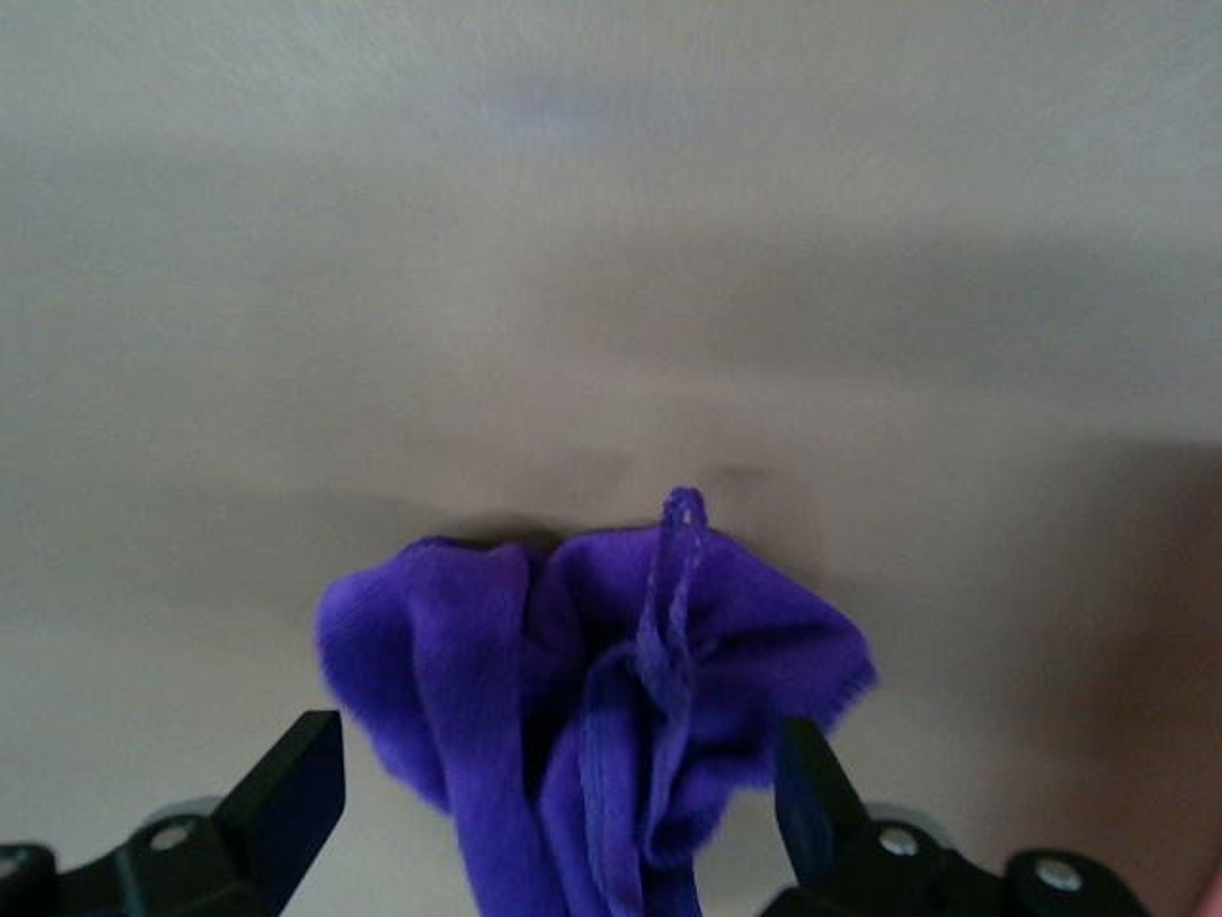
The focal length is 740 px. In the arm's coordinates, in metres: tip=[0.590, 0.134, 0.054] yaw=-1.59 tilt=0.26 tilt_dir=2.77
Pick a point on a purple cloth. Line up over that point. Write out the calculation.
Purple cloth: at (579, 698)
Spot straight below the gripper: (580, 664)
Error right in the picture ≈ 0.000 m
Error up in the picture ≈ -0.008 m
Picture right, in the arm's axes = (cos(yaw), sin(yaw)) = (cos(-1.59), sin(-1.59)) = (-0.019, -1.000)
Picture up, in the arm's axes = (-sin(yaw), cos(yaw)) = (1.000, -0.019)
Move = error right * picture right + error up * picture up = 0.000 * (-0.019, -1.000) + (-0.008) * (1.000, -0.019) = (-0.008, 0.000) m
Goal = tip + move = (0.590, 0.134) + (-0.008, 0.000) = (0.582, 0.134) m
Distance to move = sqrt((-0.008)^2 + 0.000^2) = 0.008 m
Lined up before moving (within 0.02 m)? 0.008 < 0.02, so yes
